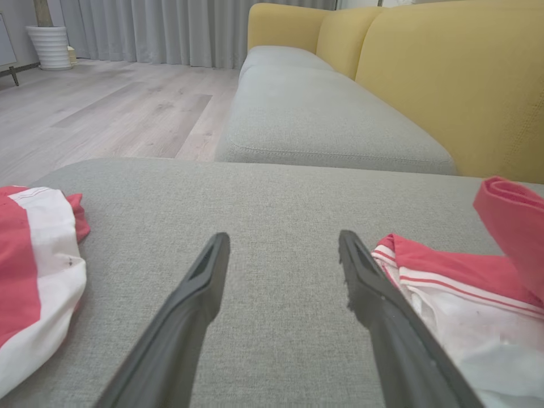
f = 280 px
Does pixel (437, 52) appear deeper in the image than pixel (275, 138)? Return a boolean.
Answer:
true
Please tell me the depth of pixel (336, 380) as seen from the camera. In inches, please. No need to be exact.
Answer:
7
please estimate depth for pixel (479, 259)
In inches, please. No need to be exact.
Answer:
9
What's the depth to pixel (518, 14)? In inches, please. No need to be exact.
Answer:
22
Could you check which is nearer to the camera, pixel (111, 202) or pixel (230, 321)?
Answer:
pixel (230, 321)
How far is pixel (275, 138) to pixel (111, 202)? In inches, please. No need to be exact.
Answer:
15
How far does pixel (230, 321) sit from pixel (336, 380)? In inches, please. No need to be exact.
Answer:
3
